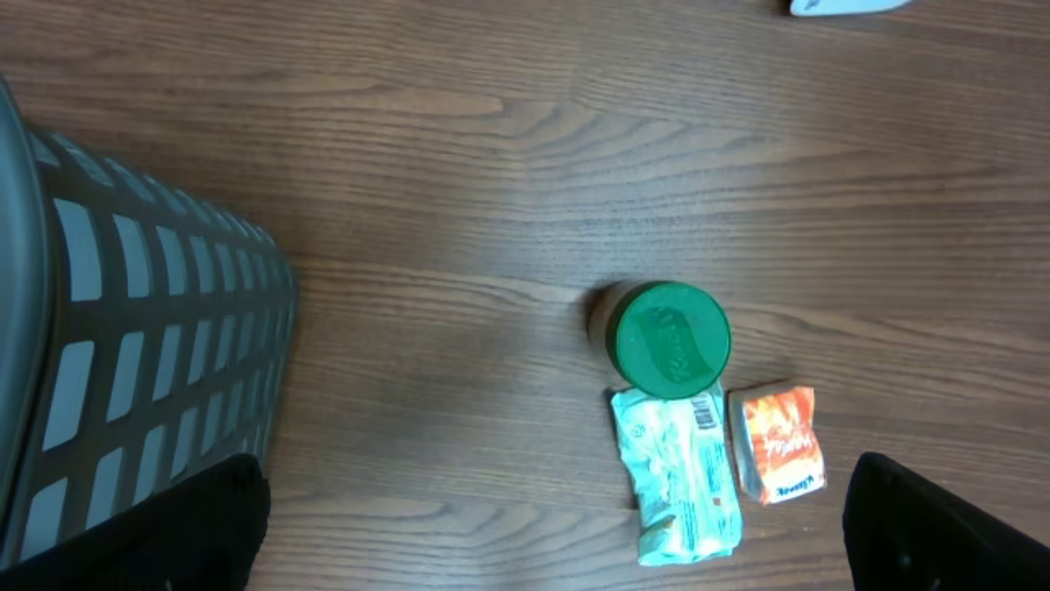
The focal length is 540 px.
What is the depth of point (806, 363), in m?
0.386
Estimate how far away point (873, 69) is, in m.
0.380
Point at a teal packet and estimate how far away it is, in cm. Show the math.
Location: (668, 429)
Edge pixels: (633, 480), (729, 466)
Apparent size = sqrt((729 - 633)^2 + (480 - 466)^2) = 97 px
Physical size: about 6.4 cm
Depth = focal length * physical size / apparent size = 540 * 6.4 / 97 = 35.6 cm
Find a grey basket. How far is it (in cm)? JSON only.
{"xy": [148, 301], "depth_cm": 15.7}
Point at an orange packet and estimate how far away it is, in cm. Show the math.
Location: (778, 453)
Edge pixels: (769, 387), (784, 499)
Apparent size = sqrt((784 - 769)^2 + (499 - 387)^2) = 113 px
Physical size: about 7.6 cm
Depth = focal length * physical size / apparent size = 540 * 7.6 / 113 = 36.3 cm
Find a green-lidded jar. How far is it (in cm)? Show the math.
Location: (661, 335)
Edge pixels: (660, 281), (660, 396)
Apparent size = 396 - 281 = 115 px
Physical size: about 6.3 cm
Depth = focal length * physical size / apparent size = 540 * 6.3 / 115 = 29.6 cm
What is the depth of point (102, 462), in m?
0.147
